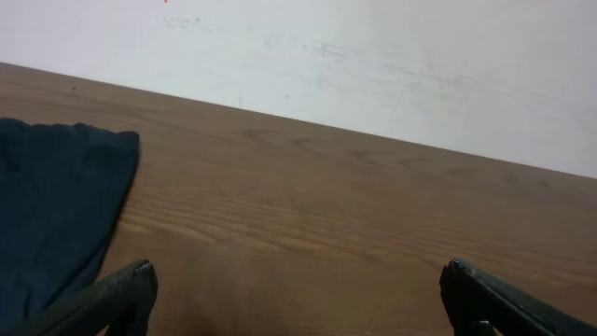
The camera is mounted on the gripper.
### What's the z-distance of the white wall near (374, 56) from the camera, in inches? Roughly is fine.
22 in

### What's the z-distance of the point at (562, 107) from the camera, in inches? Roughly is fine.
25 in

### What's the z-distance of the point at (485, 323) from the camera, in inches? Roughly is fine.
3 in

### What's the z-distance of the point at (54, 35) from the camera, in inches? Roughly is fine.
20 in

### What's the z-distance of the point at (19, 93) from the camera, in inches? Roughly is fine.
18 in

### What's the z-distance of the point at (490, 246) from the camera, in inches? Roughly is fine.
16 in

